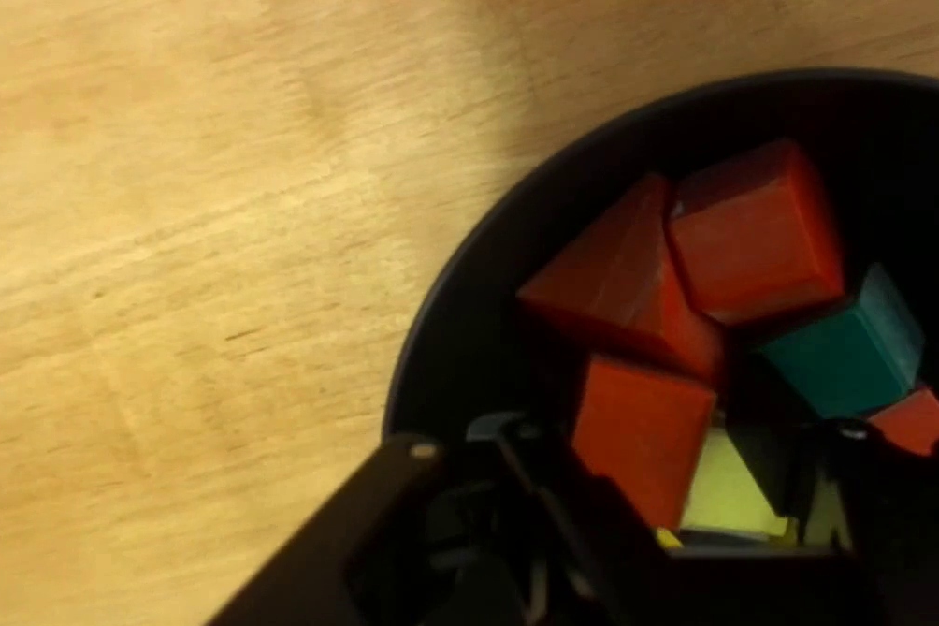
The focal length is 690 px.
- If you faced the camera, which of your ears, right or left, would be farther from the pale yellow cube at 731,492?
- Right.
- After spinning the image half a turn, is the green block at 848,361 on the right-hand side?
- No.
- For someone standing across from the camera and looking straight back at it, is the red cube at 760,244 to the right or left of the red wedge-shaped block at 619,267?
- Left.
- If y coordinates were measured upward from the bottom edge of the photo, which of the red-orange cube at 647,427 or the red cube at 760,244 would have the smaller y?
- The red-orange cube.
